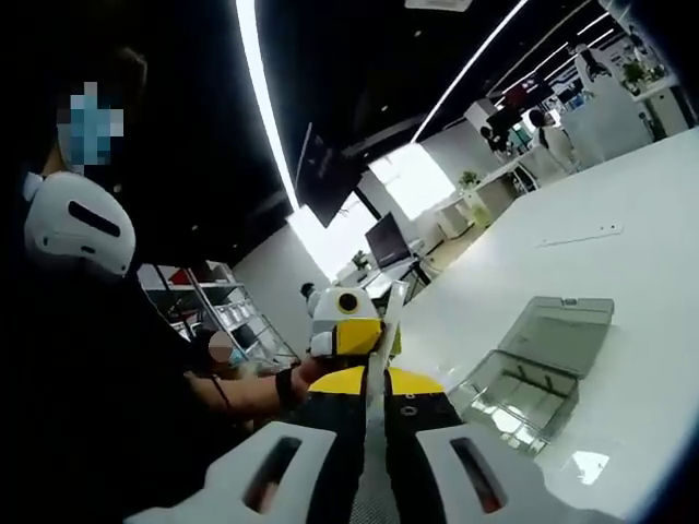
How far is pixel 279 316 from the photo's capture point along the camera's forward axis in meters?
4.066

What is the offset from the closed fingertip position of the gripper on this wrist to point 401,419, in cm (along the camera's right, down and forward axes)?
(0.0, -0.2, -6.1)

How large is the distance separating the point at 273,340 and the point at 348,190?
2.783m

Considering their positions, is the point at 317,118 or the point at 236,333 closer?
the point at 236,333

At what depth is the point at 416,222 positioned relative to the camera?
476.7 cm

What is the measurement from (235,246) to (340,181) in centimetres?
377.5

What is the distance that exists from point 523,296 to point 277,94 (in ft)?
8.880

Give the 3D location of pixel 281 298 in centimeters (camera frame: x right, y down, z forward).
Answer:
(-164.0, 61.5, 411.3)

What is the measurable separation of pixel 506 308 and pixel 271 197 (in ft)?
12.639

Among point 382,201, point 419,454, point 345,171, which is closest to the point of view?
point 419,454

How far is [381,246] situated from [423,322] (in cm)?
57.8

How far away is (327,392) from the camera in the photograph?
3.22 inches

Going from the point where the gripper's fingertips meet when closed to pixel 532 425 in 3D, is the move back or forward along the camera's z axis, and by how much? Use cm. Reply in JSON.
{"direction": "forward", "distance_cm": 4.3}

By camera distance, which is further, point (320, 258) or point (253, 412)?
point (320, 258)

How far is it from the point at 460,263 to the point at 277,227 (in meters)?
4.050

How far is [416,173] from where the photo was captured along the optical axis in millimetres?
4835

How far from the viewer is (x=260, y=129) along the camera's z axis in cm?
210.7

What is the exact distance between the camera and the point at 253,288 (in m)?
4.065

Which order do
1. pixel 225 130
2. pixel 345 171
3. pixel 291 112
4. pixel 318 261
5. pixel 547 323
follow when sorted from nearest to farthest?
1. pixel 547 323
2. pixel 345 171
3. pixel 225 130
4. pixel 291 112
5. pixel 318 261

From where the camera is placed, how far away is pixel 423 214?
4.783 metres

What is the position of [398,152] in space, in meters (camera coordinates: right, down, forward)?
(0.694, -2.628, 4.827)

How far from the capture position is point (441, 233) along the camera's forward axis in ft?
15.722

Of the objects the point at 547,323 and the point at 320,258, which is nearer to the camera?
the point at 547,323

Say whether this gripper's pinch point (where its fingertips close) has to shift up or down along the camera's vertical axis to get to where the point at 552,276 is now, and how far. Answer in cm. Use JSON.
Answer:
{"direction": "up", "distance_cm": 3.2}

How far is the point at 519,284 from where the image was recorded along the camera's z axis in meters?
0.463

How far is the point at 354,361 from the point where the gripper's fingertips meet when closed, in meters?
0.064

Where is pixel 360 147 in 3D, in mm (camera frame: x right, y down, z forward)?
(-130, -2187, 3863)
